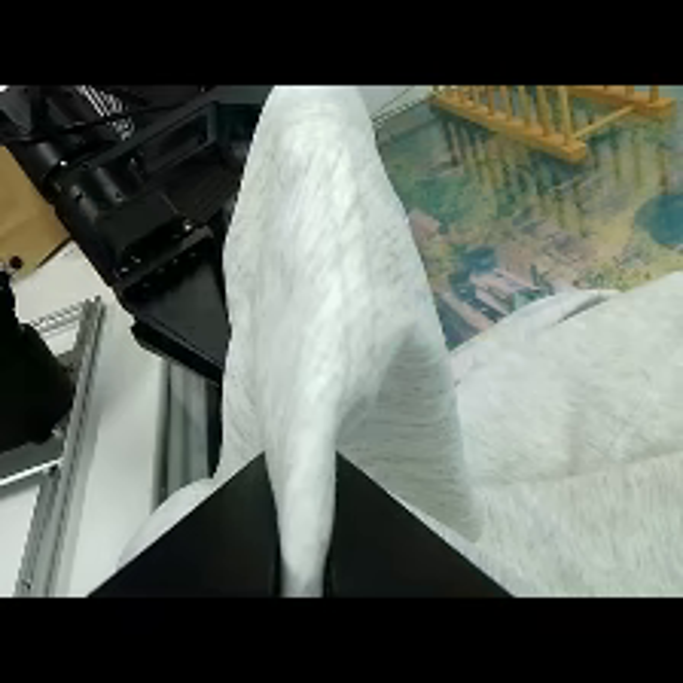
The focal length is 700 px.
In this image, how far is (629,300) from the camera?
1.496ft

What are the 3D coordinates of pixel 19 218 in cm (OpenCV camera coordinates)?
(-41.5, -24.0, 105.1)

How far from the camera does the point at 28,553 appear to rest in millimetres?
540

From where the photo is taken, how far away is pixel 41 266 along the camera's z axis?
107.4 centimetres

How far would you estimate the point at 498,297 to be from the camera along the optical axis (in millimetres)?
626

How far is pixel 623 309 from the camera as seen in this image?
453mm

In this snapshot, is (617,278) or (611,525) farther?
(617,278)

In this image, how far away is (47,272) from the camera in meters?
1.03

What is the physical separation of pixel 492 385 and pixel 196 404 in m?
0.27

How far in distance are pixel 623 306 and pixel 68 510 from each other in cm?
43.9

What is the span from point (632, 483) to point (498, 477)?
7.5 cm

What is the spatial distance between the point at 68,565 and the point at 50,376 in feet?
0.66

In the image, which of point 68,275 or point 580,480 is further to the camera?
point 68,275

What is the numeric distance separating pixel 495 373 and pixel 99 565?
312mm

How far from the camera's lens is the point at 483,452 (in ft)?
1.45

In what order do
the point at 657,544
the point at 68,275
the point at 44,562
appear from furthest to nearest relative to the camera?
the point at 68,275, the point at 44,562, the point at 657,544

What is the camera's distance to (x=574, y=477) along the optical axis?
403 mm

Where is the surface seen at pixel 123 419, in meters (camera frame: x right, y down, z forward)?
(-0.160, 0.038, 0.645)

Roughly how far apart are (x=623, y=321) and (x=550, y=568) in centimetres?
17.9

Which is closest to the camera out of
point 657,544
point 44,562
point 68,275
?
point 657,544

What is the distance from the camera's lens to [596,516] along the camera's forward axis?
37.2 cm

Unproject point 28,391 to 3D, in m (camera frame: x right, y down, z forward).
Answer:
(-0.243, 0.013, 0.635)

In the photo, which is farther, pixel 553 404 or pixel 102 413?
pixel 102 413
